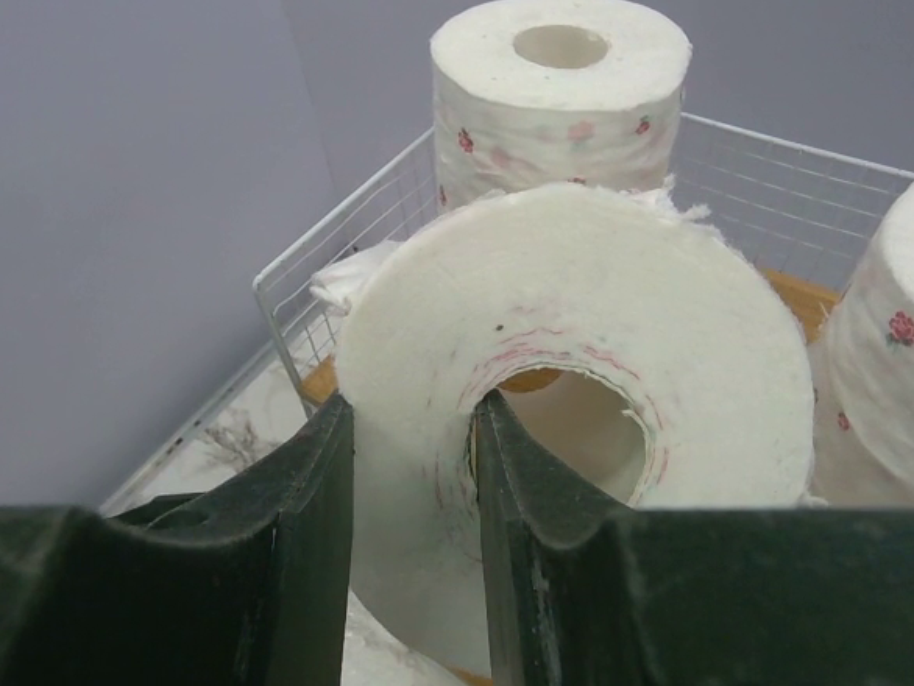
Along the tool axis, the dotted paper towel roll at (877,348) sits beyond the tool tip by 2 centimetres.
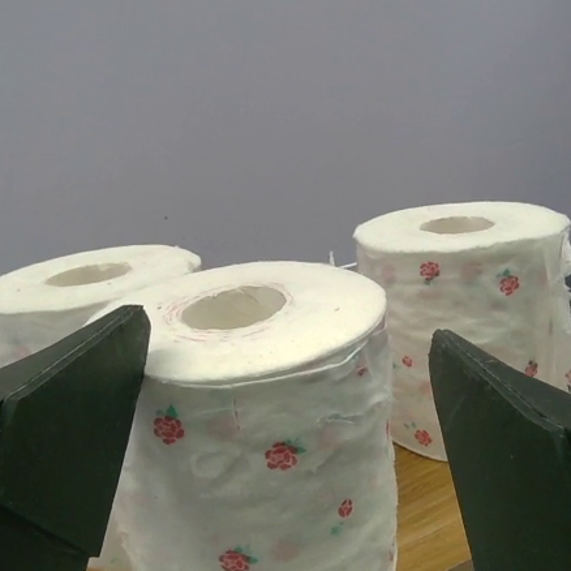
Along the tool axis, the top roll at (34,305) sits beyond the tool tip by 4 centimetres.
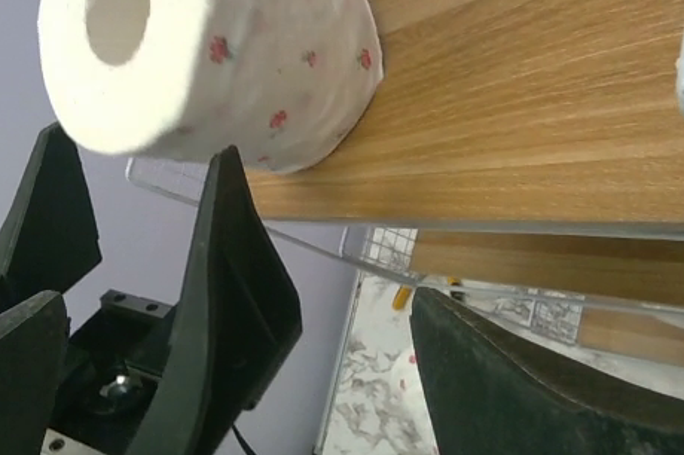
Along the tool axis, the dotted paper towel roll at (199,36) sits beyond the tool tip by 9 centimetres.
